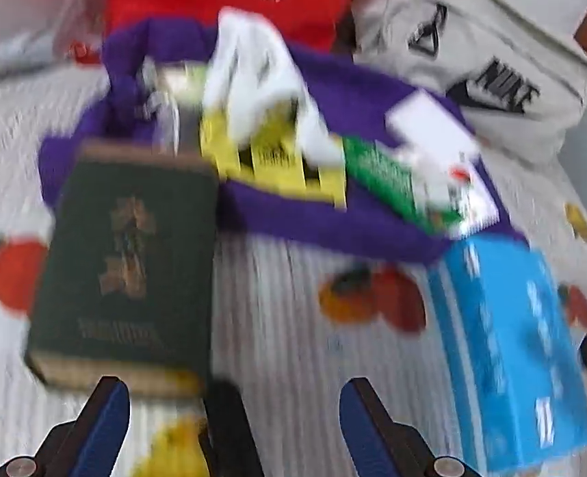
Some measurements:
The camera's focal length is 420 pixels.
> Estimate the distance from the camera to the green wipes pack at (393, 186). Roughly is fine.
311 mm
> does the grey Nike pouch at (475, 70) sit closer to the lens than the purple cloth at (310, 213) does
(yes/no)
no
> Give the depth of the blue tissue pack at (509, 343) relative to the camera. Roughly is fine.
226 mm
